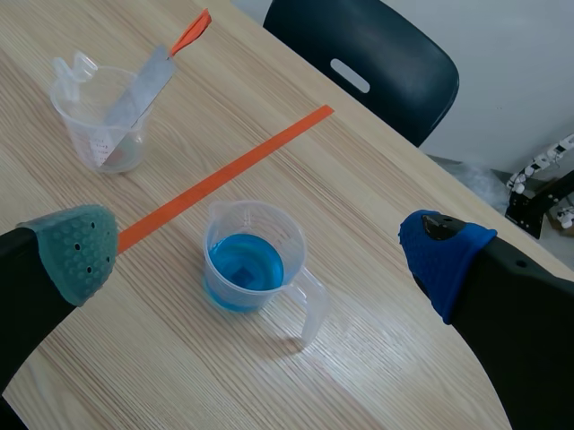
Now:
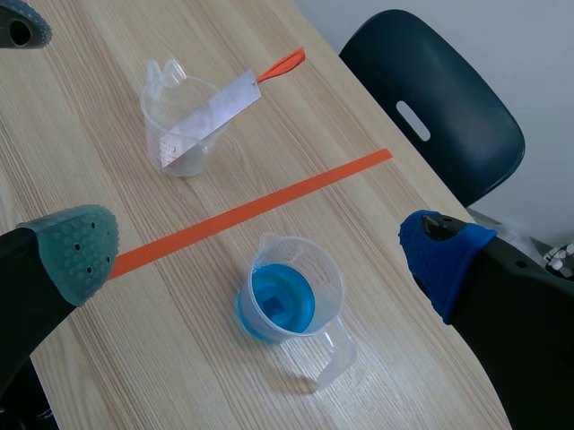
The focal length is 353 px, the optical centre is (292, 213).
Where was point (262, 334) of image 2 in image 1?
[237, 305]
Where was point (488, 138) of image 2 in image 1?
[423, 75]
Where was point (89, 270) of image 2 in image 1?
on the gripper
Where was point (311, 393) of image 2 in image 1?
[300, 351]
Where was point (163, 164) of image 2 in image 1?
[98, 163]
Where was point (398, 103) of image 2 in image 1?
[332, 61]
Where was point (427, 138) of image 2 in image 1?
[367, 89]
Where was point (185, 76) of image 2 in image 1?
[96, 67]
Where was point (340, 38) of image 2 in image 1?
[260, 10]
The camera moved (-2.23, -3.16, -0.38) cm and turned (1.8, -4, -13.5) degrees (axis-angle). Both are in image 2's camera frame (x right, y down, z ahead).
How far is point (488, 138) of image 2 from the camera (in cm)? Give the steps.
Match in image 1: (423, 75)
Lens distortion: small
Corrected for the turn = (423, 75) rotated by (-1.8, 4, 13.5) degrees = (478, 121)
Shift in y = 121 - 138 = -17 px
Pixels from centre = 121 - 213 = -92 px
Depth = (focal length * move down - pixels from centre * move ahead) / shift = (353 * (-3.16) - (-92) * (-0.38)) / (-17) = (-1115.48 - 34.96) / (-17) = -1150.44 / (-17) = 67.7 cm
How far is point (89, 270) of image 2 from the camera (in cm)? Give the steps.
Match in image 1: it moves with the camera, so can't triangulate
Depth by eye ≈ 9.8 cm
